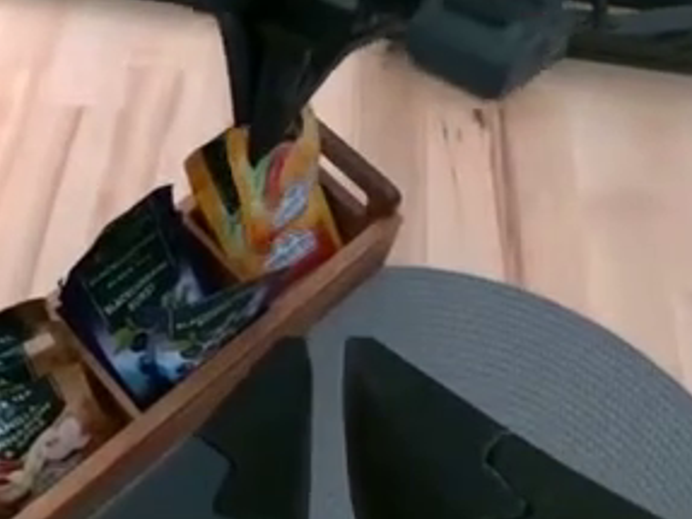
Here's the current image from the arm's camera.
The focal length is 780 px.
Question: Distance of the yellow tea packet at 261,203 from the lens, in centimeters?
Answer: 35.4 cm.

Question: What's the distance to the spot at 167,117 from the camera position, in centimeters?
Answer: 45.3 cm.

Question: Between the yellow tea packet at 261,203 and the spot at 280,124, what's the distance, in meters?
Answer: 0.054 m.

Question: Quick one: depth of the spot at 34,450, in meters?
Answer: 0.303 m.

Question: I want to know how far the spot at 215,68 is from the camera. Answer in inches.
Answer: 18.7 in.

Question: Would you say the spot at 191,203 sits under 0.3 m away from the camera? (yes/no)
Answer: No.

